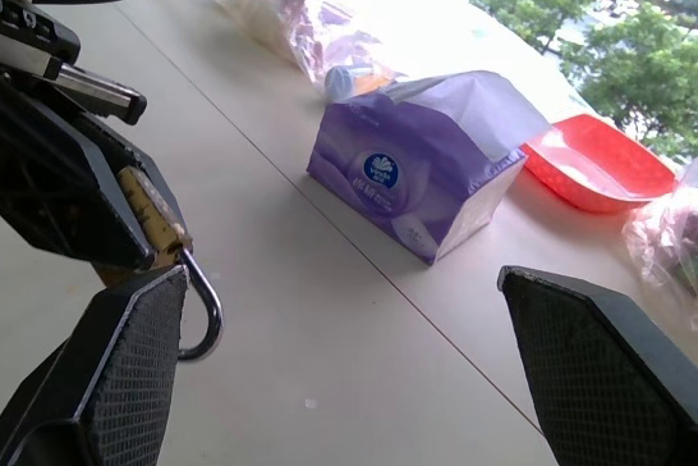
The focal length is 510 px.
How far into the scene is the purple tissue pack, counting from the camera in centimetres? 30.8 cm
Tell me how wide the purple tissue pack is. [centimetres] 11.8 cm
